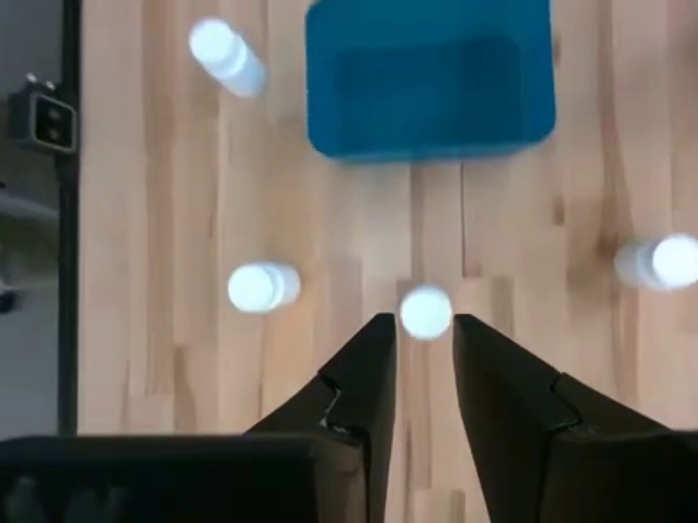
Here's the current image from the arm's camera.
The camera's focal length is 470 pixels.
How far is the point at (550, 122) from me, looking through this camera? about 0.335 meters
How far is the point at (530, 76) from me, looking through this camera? about 0.386 meters
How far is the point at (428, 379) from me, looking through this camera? about 0.412 meters
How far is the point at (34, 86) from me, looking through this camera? about 0.437 meters
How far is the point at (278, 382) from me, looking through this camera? about 0.437 meters
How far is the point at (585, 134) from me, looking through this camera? about 0.392 meters
